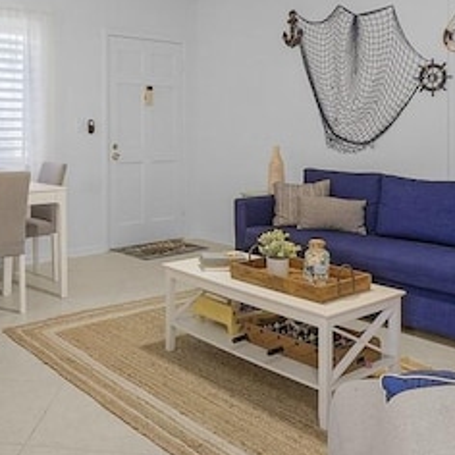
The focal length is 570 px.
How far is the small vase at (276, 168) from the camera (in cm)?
466.0
